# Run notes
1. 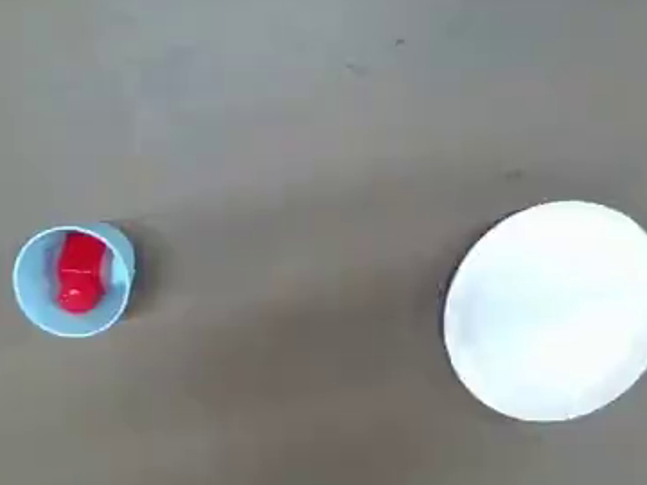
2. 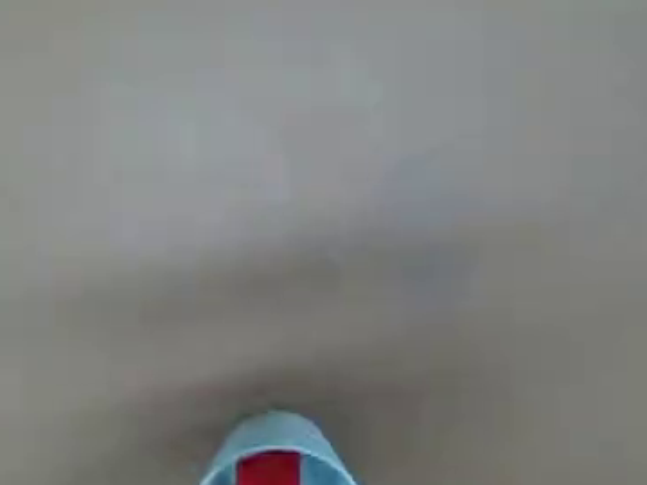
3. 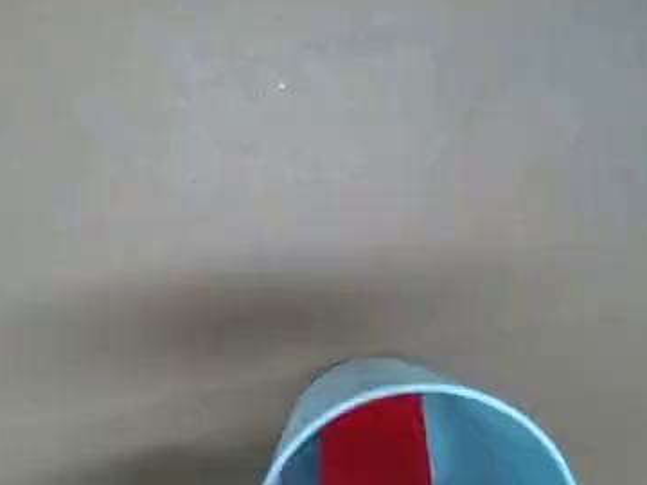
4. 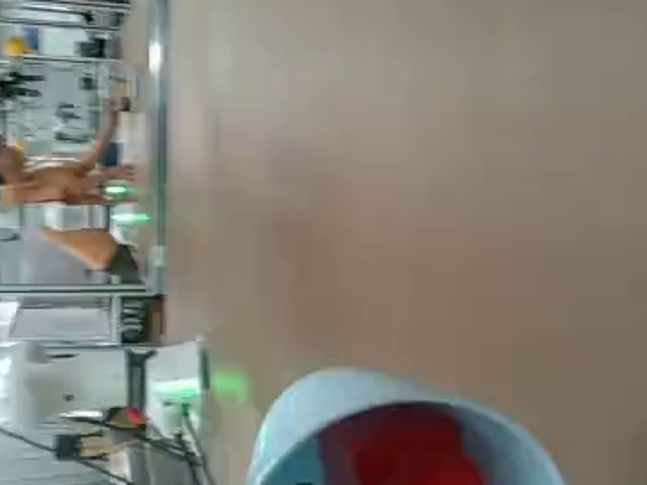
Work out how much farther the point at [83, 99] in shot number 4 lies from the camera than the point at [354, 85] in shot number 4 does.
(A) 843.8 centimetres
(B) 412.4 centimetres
B
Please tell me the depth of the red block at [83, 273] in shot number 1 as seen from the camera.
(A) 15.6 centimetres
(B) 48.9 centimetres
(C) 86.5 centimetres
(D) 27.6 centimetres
B
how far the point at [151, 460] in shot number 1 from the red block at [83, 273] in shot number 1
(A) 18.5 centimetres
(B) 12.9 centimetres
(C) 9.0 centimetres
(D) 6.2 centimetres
A
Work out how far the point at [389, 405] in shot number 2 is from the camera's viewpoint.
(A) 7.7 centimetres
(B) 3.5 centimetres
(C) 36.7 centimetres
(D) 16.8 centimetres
C
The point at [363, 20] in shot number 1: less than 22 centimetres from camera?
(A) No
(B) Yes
A
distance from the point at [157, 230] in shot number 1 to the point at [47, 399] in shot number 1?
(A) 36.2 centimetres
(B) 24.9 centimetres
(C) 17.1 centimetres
C
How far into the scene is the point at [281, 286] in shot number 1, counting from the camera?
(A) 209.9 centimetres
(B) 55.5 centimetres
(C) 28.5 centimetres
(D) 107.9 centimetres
B
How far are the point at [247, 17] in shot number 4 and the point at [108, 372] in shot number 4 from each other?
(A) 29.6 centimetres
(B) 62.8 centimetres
B
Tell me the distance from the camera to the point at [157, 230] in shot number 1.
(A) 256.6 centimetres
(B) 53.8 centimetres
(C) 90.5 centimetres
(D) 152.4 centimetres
B
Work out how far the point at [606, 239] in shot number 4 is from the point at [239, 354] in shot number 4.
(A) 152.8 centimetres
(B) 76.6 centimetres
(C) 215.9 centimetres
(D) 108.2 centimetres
B
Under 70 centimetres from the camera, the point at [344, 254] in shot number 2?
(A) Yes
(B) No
A
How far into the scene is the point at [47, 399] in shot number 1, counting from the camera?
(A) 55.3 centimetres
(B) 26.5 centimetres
A
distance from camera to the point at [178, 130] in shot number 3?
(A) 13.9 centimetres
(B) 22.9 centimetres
B
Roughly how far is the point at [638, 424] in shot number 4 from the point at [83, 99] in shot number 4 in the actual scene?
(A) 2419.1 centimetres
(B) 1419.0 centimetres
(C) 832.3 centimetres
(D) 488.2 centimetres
D
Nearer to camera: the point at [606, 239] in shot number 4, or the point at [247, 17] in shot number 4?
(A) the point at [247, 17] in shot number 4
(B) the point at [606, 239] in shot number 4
B
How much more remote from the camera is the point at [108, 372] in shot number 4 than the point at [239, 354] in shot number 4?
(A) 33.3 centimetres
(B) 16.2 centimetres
B
